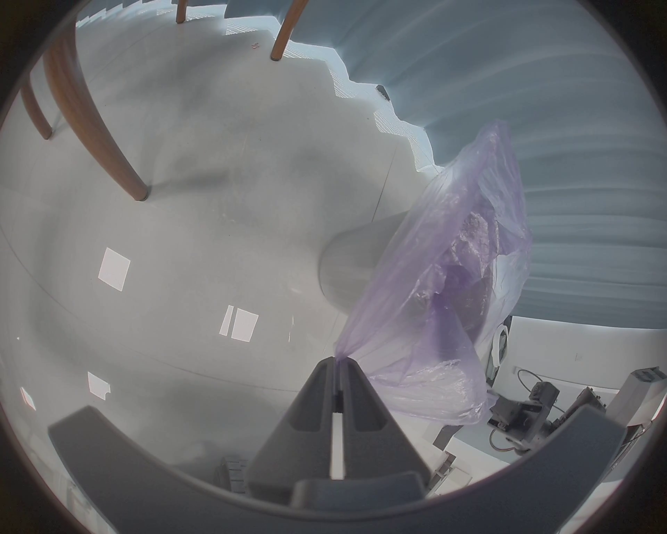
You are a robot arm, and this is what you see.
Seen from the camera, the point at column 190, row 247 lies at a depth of 23 centimeters.
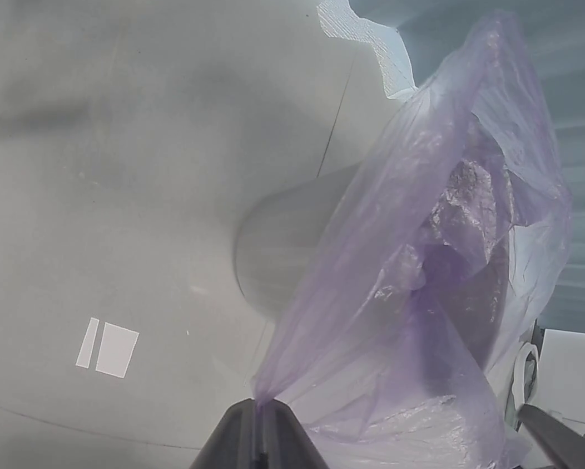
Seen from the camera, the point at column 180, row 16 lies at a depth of 31 centimeters.
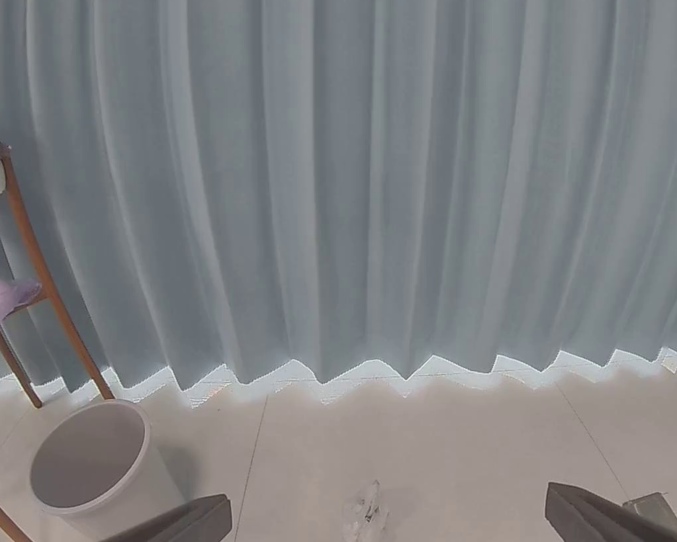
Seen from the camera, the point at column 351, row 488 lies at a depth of 59 centimeters.
